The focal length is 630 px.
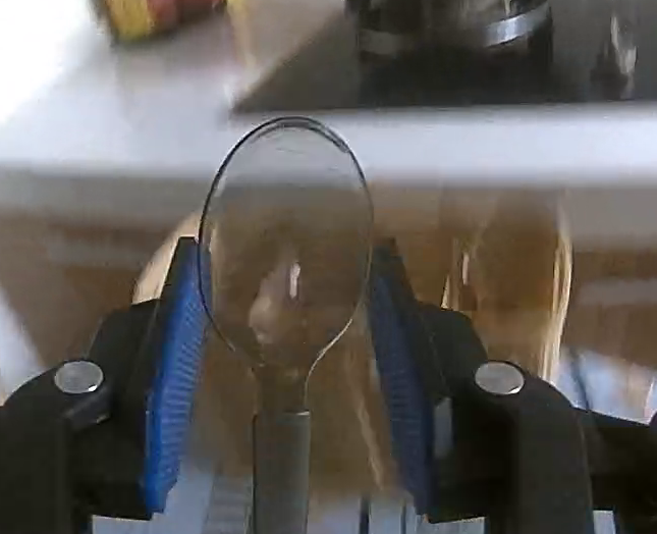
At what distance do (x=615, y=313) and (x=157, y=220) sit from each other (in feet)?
1.17

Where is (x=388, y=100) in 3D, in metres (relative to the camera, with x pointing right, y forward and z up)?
(0.049, 0.485, 0.131)

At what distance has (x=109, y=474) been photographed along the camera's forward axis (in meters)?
0.08

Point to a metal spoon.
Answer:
[289, 220]

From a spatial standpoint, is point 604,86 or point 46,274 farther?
point 46,274

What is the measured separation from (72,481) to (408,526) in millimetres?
277

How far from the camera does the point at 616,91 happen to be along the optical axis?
424 mm

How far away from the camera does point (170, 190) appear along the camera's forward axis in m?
0.46

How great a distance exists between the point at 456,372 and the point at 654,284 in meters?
0.36

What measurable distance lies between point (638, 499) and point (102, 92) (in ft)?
2.23

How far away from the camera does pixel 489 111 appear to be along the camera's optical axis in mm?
439

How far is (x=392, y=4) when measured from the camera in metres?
0.62

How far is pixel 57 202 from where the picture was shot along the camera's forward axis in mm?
526

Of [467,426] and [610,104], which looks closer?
[467,426]

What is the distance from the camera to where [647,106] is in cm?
39.5

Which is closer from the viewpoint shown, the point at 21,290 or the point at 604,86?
the point at 604,86

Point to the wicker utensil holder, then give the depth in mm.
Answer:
(507, 254), 273 mm

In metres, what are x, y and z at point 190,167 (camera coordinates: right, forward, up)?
(-0.102, 0.454, 0.072)

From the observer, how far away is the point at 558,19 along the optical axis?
567 millimetres
